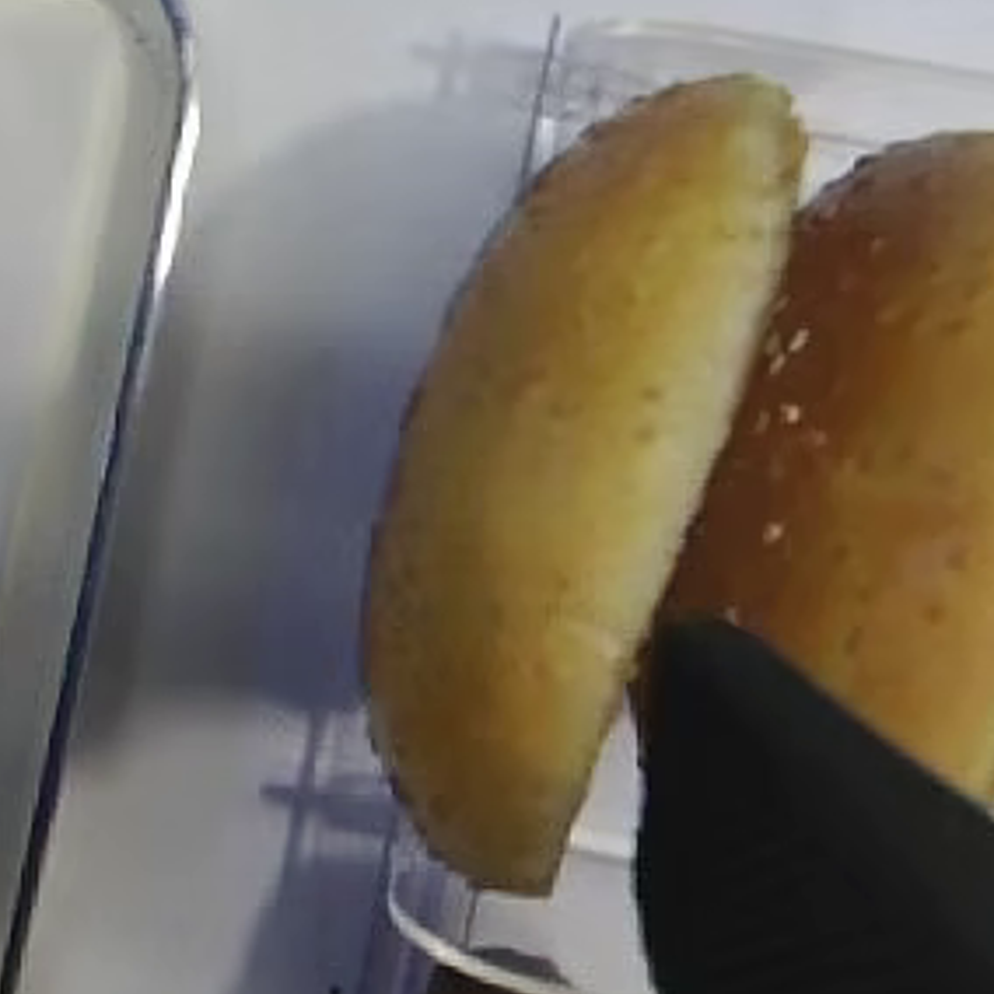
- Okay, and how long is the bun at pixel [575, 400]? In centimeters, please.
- Roughly 8.4 cm at its longest.
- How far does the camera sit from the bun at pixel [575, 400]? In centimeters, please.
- Maybe 15.8 cm.
